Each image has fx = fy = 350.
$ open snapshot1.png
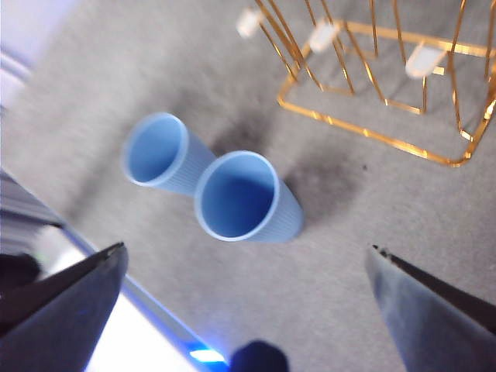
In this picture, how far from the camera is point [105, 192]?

I'd say 53.4 cm.

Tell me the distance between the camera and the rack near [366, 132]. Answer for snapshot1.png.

Estimated at 38.2 cm.

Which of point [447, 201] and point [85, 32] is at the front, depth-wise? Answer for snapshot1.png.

Looks like point [447, 201].

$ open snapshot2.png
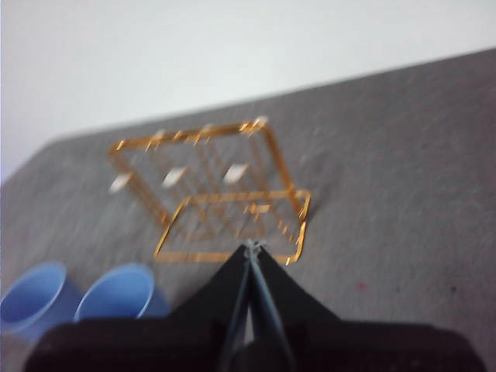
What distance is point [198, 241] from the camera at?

It's roughly 52.4 cm from the lens.

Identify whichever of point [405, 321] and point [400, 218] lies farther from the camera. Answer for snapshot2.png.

Point [400, 218] is the more distant one.

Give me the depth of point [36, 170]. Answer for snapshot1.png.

I'd estimate 62.7 cm.

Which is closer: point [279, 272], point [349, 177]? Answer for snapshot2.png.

Point [279, 272] is nearer.

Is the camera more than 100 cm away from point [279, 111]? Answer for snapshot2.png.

nope

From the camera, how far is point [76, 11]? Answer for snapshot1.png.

Looks like 75.0 cm.

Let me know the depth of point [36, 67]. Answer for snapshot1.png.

About 74.7 cm from the camera.

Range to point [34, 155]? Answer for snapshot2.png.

I'd estimate 99.5 cm.

